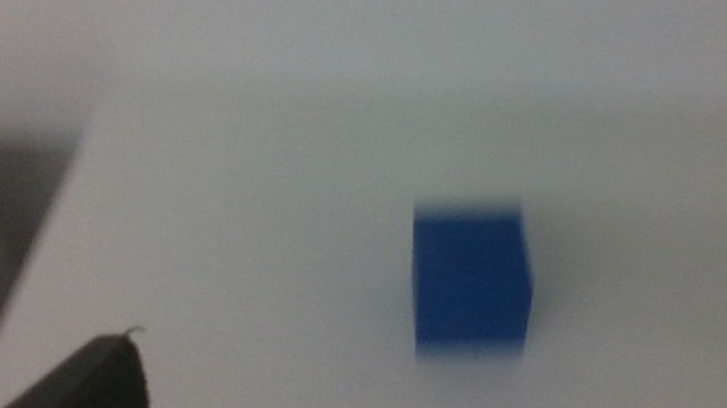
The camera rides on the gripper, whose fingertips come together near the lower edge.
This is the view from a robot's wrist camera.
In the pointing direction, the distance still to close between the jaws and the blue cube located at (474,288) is 0.27 m.
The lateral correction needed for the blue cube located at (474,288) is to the right.
